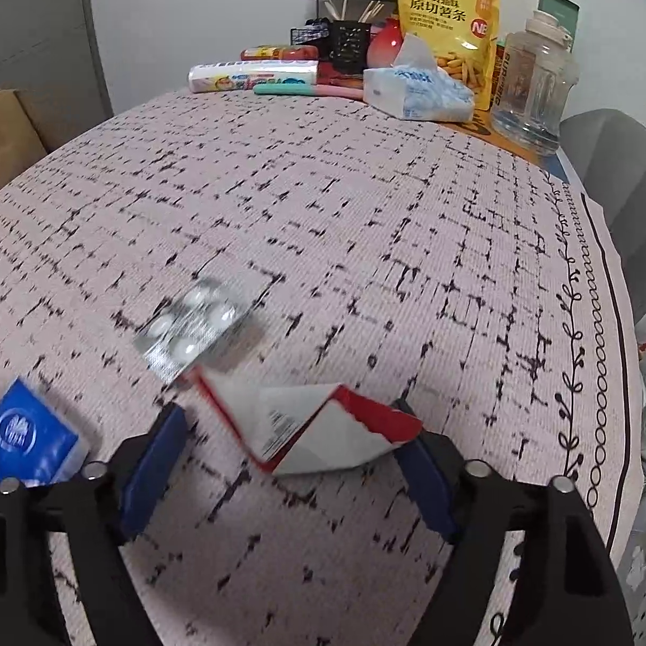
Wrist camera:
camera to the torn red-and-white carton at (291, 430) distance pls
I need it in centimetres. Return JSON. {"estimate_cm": 9.9}
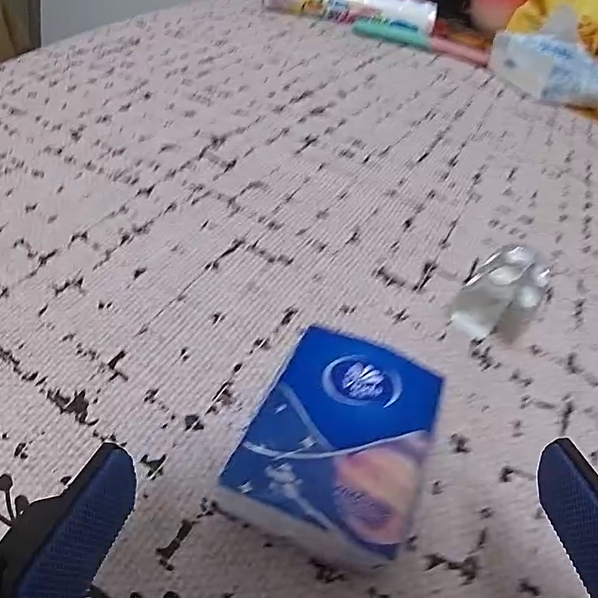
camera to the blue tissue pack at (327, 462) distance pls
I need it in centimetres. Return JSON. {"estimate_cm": 14.1}
